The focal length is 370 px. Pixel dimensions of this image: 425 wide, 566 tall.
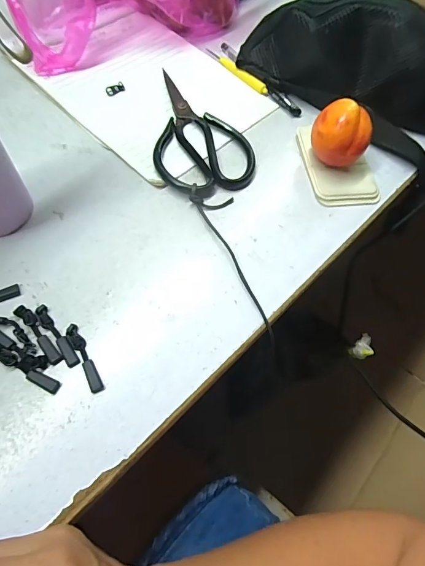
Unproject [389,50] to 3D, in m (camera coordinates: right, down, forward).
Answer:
(0.185, -0.243, 0.381)

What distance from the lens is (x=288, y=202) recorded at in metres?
0.368

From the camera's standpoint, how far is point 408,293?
4.003 feet

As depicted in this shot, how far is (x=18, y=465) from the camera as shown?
0.241m

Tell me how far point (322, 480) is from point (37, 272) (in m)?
0.908

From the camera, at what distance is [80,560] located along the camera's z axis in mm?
174

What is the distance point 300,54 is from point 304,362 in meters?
0.419

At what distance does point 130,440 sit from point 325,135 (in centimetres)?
31.2

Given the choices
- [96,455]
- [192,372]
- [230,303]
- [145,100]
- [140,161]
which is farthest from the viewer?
[145,100]

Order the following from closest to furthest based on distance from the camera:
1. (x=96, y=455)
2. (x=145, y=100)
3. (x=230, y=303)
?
(x=96, y=455)
(x=230, y=303)
(x=145, y=100)

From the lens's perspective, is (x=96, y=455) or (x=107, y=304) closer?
(x=96, y=455)

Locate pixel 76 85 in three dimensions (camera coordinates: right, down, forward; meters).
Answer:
(-0.154, -0.224, 0.414)

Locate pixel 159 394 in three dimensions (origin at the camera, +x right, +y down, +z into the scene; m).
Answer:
(-0.040, 0.083, 0.272)

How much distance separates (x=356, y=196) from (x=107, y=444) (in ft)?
1.035

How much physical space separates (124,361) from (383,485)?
37.11 inches

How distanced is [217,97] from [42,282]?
11.18 inches

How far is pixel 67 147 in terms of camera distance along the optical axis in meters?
0.376

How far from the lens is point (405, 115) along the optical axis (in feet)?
1.342

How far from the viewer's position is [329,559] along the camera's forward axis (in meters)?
0.228

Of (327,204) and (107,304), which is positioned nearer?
(107,304)

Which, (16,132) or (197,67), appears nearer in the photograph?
(16,132)

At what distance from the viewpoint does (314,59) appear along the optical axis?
40.1 centimetres

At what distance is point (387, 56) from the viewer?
384mm
